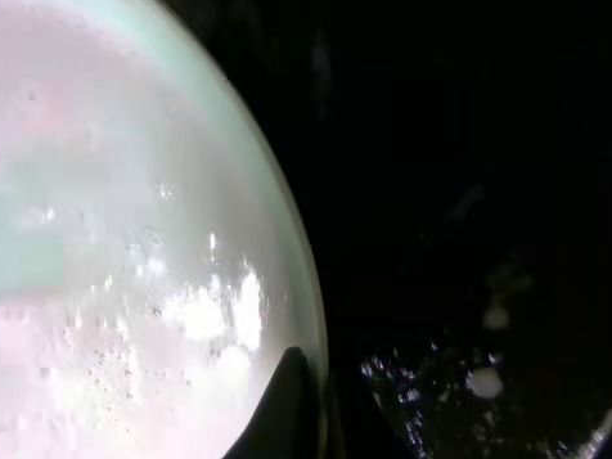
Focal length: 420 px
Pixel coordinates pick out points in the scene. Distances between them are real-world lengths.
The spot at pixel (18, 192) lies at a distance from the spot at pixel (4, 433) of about 7.3 cm.
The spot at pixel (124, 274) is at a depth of 10.6 cm.
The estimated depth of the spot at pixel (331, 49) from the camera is 8.7 cm.
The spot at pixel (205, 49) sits 9.3 cm from the camera.
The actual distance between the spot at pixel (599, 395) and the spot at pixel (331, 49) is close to 10.1 cm.
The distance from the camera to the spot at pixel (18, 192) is 10.5 cm.
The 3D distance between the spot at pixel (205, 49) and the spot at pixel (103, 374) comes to 8.8 cm.
